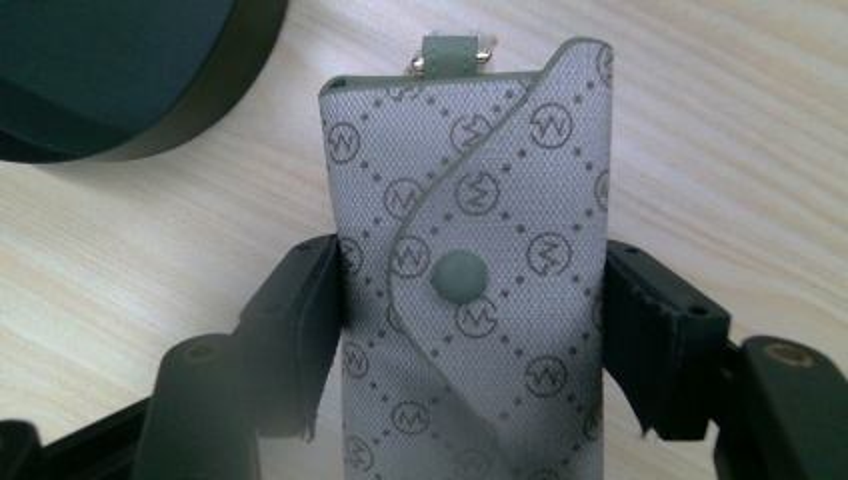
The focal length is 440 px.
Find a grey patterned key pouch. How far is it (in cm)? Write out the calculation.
Position in the image: (469, 153)
Edge pixels: (344, 257), (604, 257)
Span in the image = 604 - 344 = 260 px
Actual span: about 5.2 cm
Distance from the camera = focal length * actual span / span in the image = 440 * 5.2 / 260 = 8.8 cm
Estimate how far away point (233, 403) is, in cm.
5.5
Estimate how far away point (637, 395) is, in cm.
7.8
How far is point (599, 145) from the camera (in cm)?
8.0
